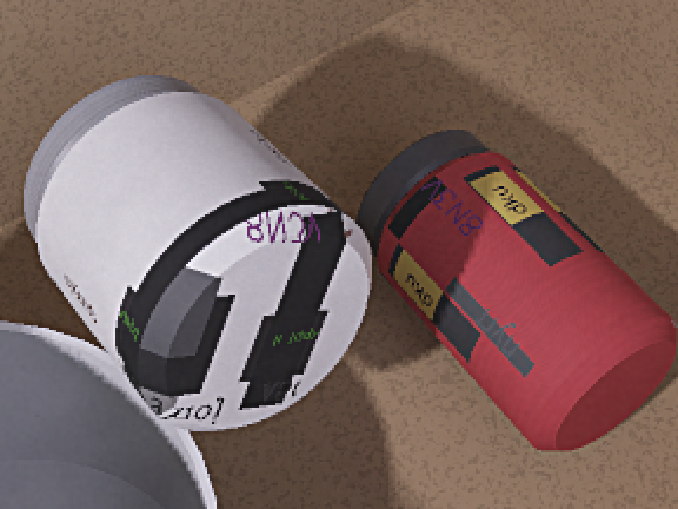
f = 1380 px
Which would the camera see as farther away: the surface at (408, 69) or the jar located at (516, 291)?

The surface at (408, 69)

What's the 3D distance the surface at (351, 147) to the jar located at (516, 291)? (in inches) Roughly is fine. Spell it out.

Six inches

Can you tell me whether the surface at (523, 90) or the surface at (227, 206) is closer to the camera?

The surface at (227, 206)

What's the camera's distance to the surface at (351, 147)? (in inches) Roughly is fine. Spell it out.

Twenty-four inches

How much distance separates the camera from the surface at (17, 335)? (in inches) Roughly is fine. Spell it out.

Eighteen inches

